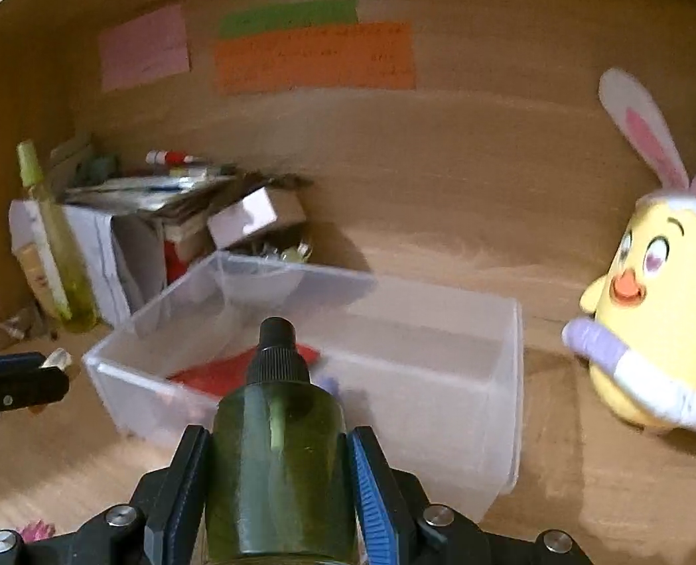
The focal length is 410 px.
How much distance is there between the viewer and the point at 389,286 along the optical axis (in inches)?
12.15

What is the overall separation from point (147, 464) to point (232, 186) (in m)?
0.253

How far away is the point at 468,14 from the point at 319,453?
361 millimetres

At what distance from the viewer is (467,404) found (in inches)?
11.63

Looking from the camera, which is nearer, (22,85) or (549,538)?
(549,538)

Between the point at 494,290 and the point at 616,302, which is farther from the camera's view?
the point at 494,290

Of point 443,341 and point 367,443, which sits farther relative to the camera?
point 443,341

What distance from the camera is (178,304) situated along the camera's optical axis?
11.95 inches

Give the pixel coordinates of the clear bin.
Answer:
(501,361)

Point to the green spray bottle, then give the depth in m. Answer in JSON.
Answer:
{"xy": [278, 461], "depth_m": 0.091}

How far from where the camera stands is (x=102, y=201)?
0.346 m

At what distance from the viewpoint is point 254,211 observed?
0.370 meters

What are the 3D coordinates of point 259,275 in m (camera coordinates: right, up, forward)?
(-0.075, 0.006, 0.345)

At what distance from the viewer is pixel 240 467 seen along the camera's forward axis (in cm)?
9.0

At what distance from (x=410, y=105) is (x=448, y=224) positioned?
11.9 centimetres

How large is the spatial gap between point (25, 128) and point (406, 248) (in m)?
0.508

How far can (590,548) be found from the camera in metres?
0.180

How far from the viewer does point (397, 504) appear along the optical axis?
76mm

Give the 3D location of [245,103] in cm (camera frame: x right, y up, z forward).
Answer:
(-10.1, 19.4, 39.7)
